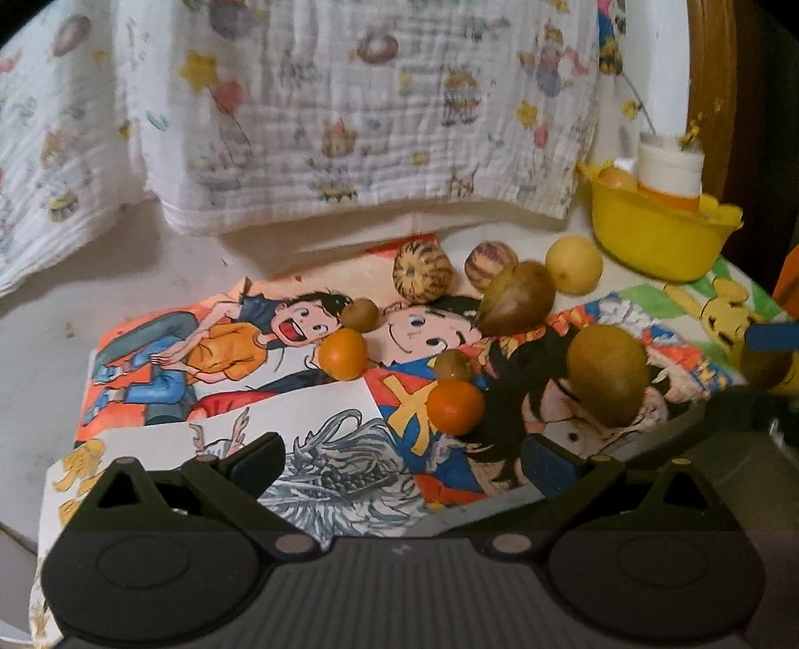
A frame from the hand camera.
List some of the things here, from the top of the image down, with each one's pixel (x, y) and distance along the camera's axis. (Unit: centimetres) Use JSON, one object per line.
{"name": "white plastic jar", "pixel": [672, 174], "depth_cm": 28.1}
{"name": "yellow plastic basket", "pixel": [654, 239], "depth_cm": 30.7}
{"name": "striped round fruit", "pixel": [488, 259], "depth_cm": 30.2}
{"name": "yellow round fruit", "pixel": [575, 264], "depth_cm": 30.3}
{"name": "striped round fruit", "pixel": [422, 273], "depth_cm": 29.4}
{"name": "small brown fruit", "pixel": [520, 298], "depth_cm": 26.1}
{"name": "small brown fruit", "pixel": [361, 315], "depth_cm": 28.3}
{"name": "anime poster", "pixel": [243, 346], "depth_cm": 28.2}
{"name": "orange fruit", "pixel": [342, 355], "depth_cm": 23.8}
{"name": "small brown fruit", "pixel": [452, 364], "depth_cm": 22.7}
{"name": "small brown fruit", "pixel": [607, 371], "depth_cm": 19.5}
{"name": "anime poster", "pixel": [524, 376], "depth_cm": 24.7}
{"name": "orange fruit", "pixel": [454, 408], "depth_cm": 20.1}
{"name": "anime poster", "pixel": [345, 473], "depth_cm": 19.3}

